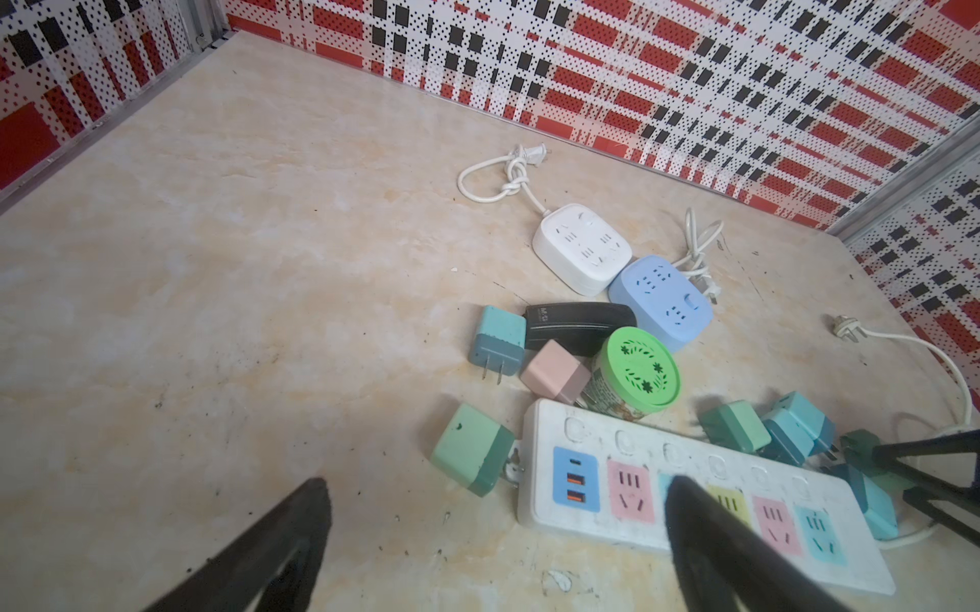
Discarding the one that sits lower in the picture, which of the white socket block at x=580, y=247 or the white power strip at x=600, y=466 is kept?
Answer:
the white socket block
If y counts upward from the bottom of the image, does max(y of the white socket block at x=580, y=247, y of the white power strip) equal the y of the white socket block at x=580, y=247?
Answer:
yes
